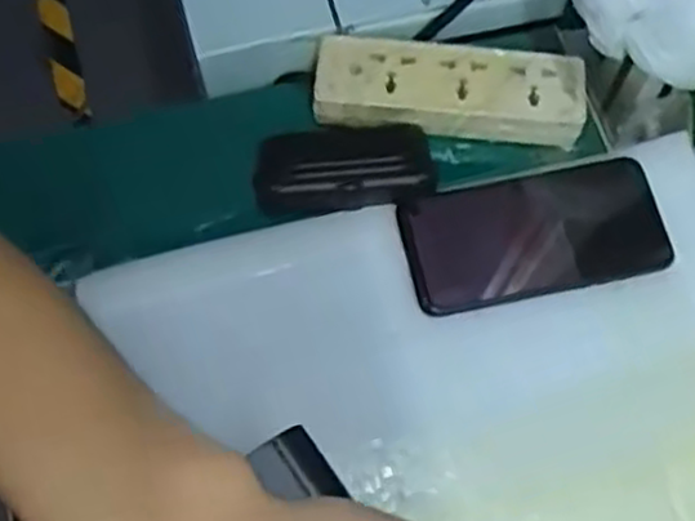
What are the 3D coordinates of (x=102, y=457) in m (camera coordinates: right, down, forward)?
(-0.074, 0.059, 0.277)

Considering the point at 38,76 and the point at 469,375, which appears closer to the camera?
the point at 469,375

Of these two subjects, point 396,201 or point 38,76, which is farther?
point 38,76

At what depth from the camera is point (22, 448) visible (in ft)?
0.908

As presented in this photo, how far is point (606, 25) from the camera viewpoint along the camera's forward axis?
0.490m

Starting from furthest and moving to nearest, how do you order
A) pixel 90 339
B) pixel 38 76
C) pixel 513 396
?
1. pixel 38 76
2. pixel 513 396
3. pixel 90 339

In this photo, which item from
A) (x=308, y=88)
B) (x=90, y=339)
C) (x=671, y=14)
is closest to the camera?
(x=90, y=339)

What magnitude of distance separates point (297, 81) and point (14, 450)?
0.376m

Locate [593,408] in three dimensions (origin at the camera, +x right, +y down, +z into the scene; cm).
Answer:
(14.0, 8.4, 51.7)

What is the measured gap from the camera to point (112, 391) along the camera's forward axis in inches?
11.72

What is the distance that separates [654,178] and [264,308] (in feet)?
0.836

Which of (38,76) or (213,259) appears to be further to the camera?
(38,76)

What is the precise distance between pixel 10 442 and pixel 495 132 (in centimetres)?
38.6

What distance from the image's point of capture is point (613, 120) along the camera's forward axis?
0.577 metres

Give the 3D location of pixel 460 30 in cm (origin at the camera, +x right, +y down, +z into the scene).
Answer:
(7.7, -15.5, 61.6)

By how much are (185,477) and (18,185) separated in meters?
0.360

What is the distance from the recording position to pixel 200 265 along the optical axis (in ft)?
1.778

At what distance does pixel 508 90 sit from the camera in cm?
57.2

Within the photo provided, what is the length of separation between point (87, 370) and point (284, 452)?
71 millimetres

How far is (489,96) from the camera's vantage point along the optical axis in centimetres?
57.3

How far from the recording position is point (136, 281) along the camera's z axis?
53.8cm

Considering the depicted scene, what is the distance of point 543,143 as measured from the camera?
1.926 feet

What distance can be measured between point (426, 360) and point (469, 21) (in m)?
0.237
